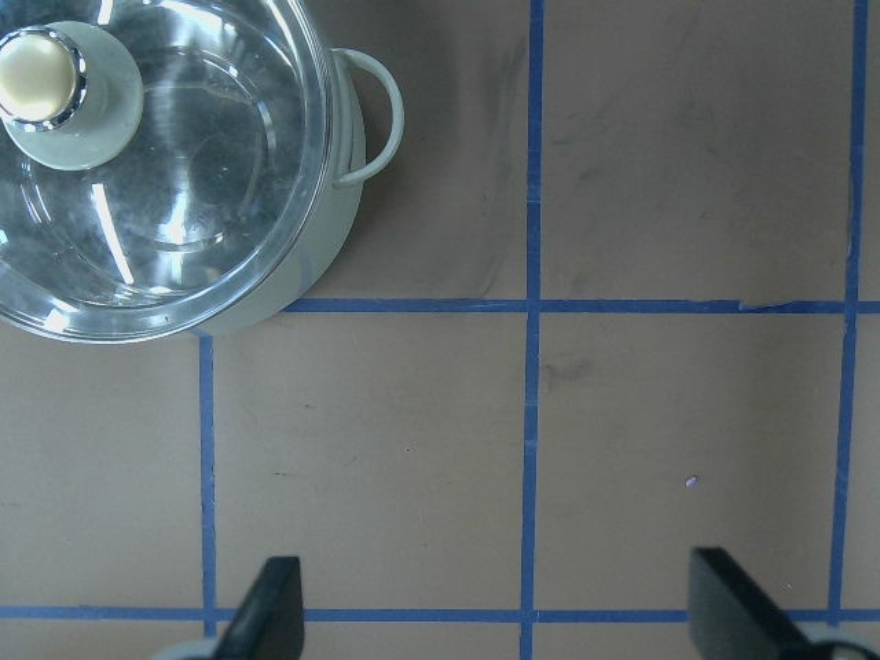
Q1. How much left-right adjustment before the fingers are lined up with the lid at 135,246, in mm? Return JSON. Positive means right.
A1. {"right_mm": -210}

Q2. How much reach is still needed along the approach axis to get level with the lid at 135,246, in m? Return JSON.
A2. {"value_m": 0.256}

